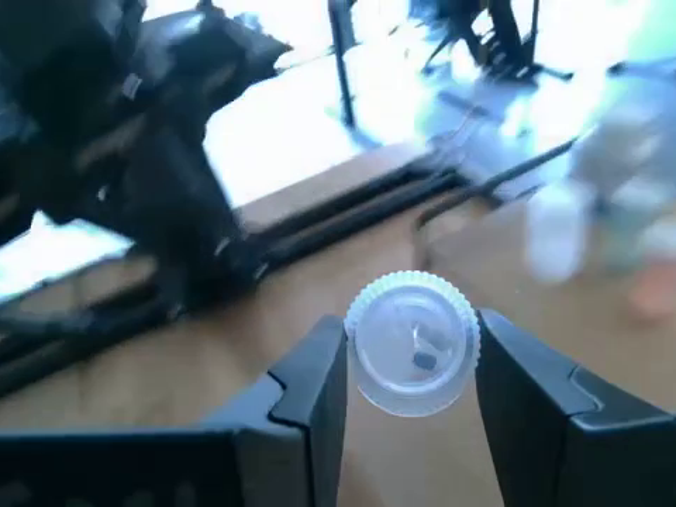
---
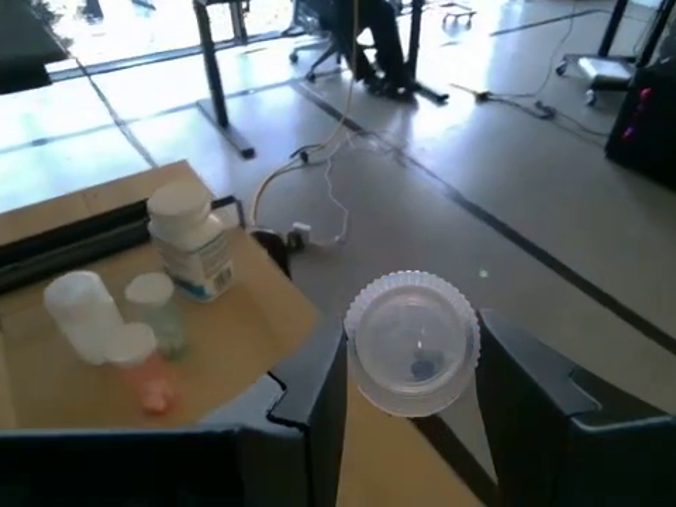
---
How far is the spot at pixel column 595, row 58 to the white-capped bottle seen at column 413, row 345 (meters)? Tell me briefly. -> About 4.259 meters, straight-line.
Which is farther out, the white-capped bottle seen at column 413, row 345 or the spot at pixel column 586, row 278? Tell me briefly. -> The spot at pixel column 586, row 278 sits farther back.
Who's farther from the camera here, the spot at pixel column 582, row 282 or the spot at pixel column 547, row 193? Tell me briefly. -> My answer is the spot at pixel column 547, row 193.
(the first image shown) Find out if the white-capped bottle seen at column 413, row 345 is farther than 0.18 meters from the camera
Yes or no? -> No.
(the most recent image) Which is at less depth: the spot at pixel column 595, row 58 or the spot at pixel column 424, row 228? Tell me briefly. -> Looks like the spot at pixel column 424, row 228.
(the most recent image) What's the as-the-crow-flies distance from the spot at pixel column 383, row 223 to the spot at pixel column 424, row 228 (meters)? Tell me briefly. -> My estimate is 0.188 meters.
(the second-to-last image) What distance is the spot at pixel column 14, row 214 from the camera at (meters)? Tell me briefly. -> About 0.239 meters from the camera.
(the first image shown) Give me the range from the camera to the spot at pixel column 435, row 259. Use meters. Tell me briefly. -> About 0.347 meters from the camera.
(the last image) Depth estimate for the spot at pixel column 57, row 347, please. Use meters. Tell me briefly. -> 0.337 meters, roughly.
